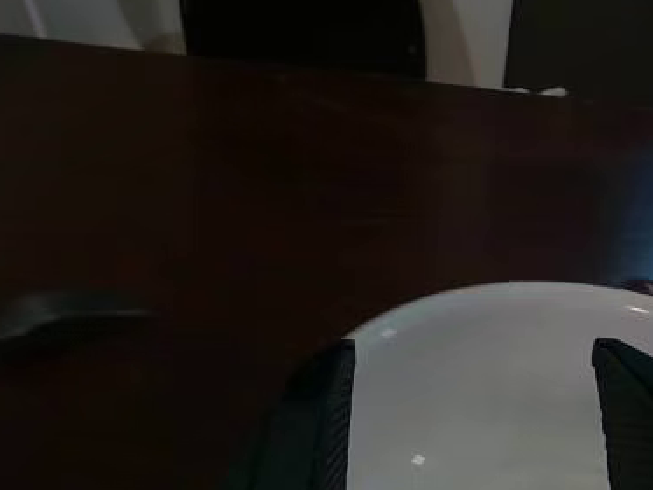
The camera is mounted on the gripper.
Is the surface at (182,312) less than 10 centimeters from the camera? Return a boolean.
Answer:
false
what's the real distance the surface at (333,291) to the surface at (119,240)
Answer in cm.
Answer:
10.2
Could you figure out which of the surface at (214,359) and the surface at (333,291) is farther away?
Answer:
surface at (333,291)
